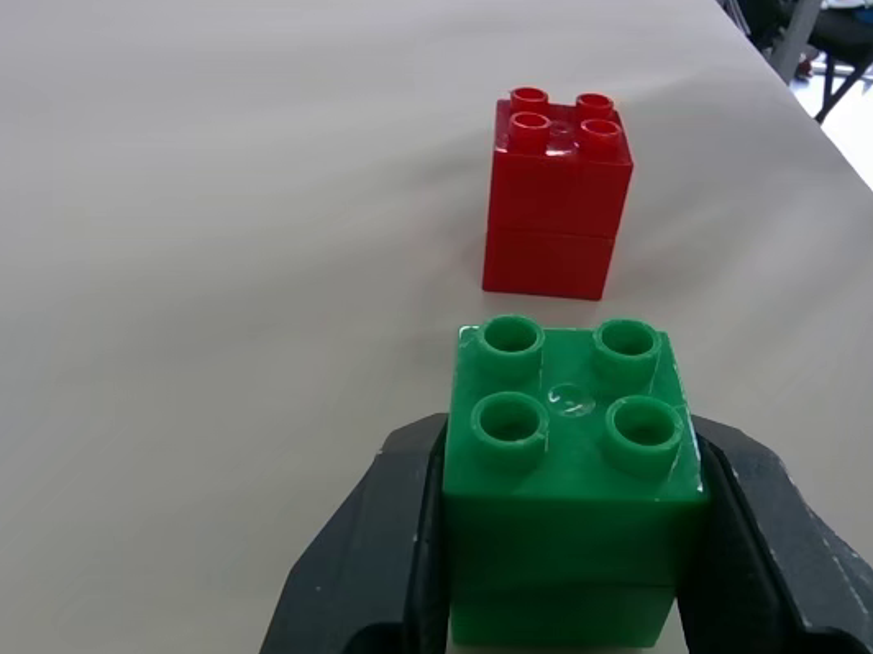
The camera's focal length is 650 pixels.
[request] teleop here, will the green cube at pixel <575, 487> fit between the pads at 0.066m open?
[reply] Yes.
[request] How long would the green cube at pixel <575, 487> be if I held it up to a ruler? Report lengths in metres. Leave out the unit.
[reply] 0.046
